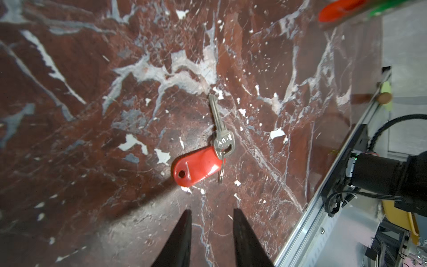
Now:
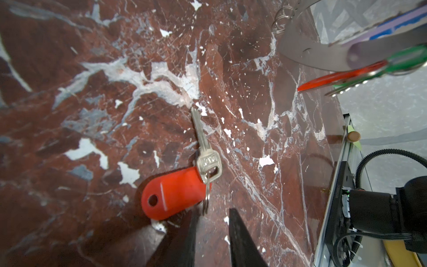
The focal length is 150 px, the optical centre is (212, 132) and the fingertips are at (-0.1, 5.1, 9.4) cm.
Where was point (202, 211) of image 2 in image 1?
[218, 178]
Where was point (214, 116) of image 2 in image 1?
[230, 97]
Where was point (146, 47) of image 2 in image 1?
[164, 37]
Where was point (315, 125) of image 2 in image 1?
[340, 88]
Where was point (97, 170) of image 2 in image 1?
[141, 156]
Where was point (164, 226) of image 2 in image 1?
[190, 189]
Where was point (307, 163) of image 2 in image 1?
[319, 130]
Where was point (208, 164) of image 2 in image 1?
[223, 143]
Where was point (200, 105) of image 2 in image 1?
[217, 89]
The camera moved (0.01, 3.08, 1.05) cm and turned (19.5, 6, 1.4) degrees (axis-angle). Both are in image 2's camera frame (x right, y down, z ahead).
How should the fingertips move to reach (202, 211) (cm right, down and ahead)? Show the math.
In image 1: (218, 178)
Lens distortion: small
Without the rotation = (218, 178) rotated by (-19.5, -6, -1.4) degrees = (204, 243)
Parallax in y = 243 - 211 = 32 px
Pixels from centre = 243 - 132 = 111 px
Depth = (focal length × move down - pixels from centre × move ahead) / parallax = (150 × 3.08 - 111 × 1.05) / 32 = (462 - 116.55) / 32 = 345.45 / 32 = 10.8 cm
Right of the camera ≈ -0.7 cm
Down from the camera ≈ 5.3 cm
Offset = (right, down, depth) - fingertips = (-0.7, 5.3, 10.8) - (-0.1, 5.1, 9.4) = (-0.6, 0.2, 1.4) cm
Between the fingers? maybe
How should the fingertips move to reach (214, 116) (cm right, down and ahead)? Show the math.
In image 1: (230, 97)
Lens distortion: small
Without the rotation = (230, 97) rotated by (-19.5, -6, -1.4) degrees = (214, 149)
Parallax in y = 149 - 116 = 33 px
Pixels from centre = 149 - 132 = 17 px
Depth = (focal length × move down - pixels from centre × move ahead) / parallax = (150 × 3.08 - 17 × 1.05) / 33 = (462 - 17.85) / 33 = 444.15 / 33 = 13.5 cm
Right of the camera = (x - centre x) × depth / focal length = (214 - 212) × 13.5 / 150 = 0.2 cm
Down from the camera = (y - centre y) × depth / focal length = (116 - 132) × 13.5 / 150 = -1.4 cm
Offset = (right, down, depth) - fingertips = (0.2, -1.4, 13.5) - (-0.1, 5.1, 9.4) = (0.3, -6.5, 4.1) cm
Between the fingers? no
